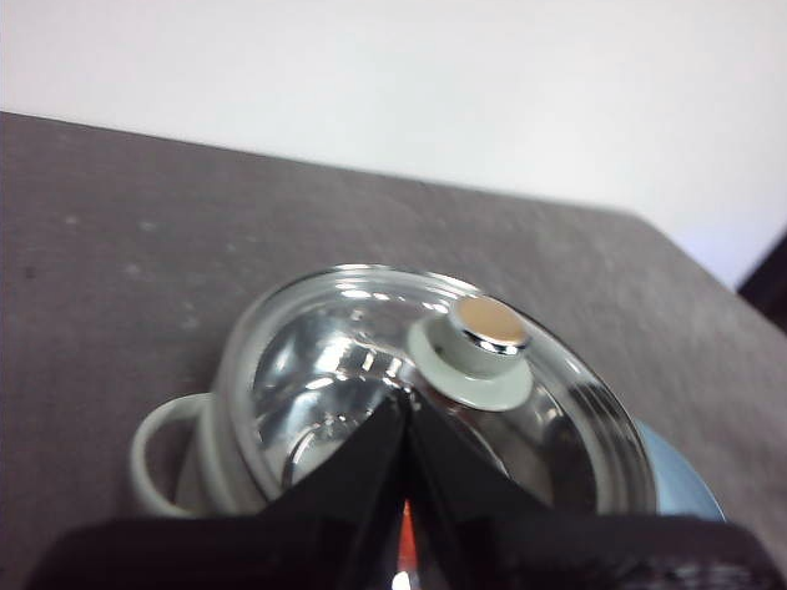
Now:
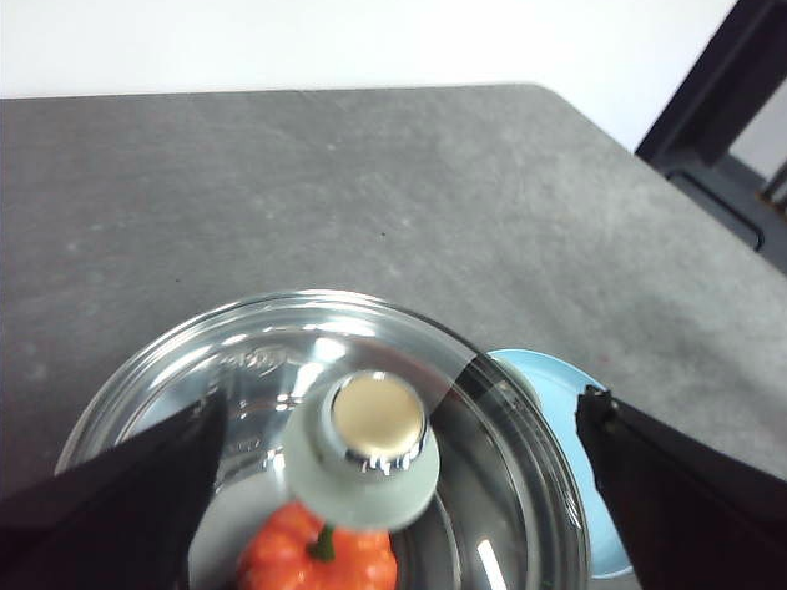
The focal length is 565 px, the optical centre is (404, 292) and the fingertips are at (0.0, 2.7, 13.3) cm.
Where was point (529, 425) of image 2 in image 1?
[604, 406]
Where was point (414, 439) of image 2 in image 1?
[514, 344]
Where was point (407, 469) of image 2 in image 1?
[507, 359]
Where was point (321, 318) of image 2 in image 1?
[431, 299]
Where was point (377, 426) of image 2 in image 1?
[489, 327]
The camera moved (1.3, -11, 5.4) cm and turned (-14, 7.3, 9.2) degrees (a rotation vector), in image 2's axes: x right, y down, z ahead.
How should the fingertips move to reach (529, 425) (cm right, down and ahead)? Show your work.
Match in image 1: (604, 406)
Lens distortion: small
Corrected for the turn = (604, 406) rotated by (14, -7.3, -9.2) degrees = (528, 239)
Shift in y = 239 - 425 = -186 px
Pixels from centre = 239 - 292 = -53 px
Depth = (focal length * move down - pixels from centre * move ahead) / shift = (565 * (-11) - (-53) * 5.4) / (-186) = (-6215 - (-286.2)) / (-186) = -5928.8 / (-186) = 31.9 cm
Right of the camera = (x - centre x) * depth / focal length = (529 - 404) * 31.9 / 565 = 7.1 cm
Down from the camera = (y - centre y) * depth / focal length = (425 - 292) * 31.9 / 565 = 7.5 cm
Offset = (right, down, depth) - fingertips = (7.1, 7.5, 31.9) - (0.0, 2.7, 13.3) = (7.1, 4.8, 18.6) cm
Between the fingers? no
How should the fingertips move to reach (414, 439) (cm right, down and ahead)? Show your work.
Match in image 1: (514, 344)
Lens distortion: small
Corrected for the turn = (514, 344) rotated by (14, -7.3, -9.2) degrees = (437, 193)
Shift in y = 193 - 439 = -246 px
Pixels from centre = 193 - 292 = -99 px
Depth = (focal length * move down - pixels from centre * move ahead) / shift = (565 * (-11) - (-99) * 5.4) / (-246) = (-6215 - (-534.6)) / (-246) = -5680.4 / (-246) = 23.1 cm
Right of the camera = (x - centre x) * depth / focal length = (414 - 404) * 23.1 / 565 = 0.4 cm
Down from the camera = (y - centre y) * depth / focal length = (439 - 292) * 23.1 / 565 = 6.0 cm
Offset = (right, down, depth) - fingertips = (0.4, 6.0, 23.1) - (0.0, 2.7, 13.3) = (0.4, 3.3, 9.8) cm
Between the fingers? no
